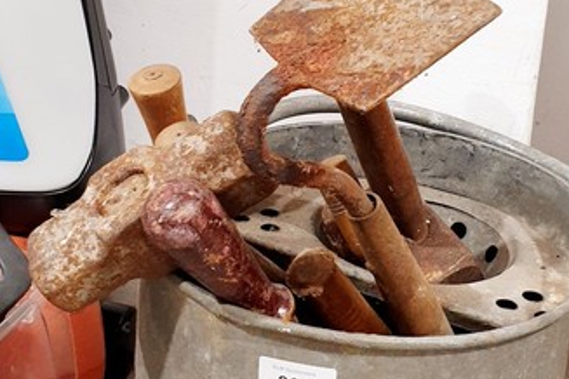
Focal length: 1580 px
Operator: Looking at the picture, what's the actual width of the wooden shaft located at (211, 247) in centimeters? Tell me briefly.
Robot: About 4.3 centimetres.
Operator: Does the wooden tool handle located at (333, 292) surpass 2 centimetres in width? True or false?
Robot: True.
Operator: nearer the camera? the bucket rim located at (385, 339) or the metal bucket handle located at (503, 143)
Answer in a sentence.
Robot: The bucket rim is closest.
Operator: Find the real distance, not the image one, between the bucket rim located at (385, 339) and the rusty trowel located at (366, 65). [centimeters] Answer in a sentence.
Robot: I get 17.6 centimetres.
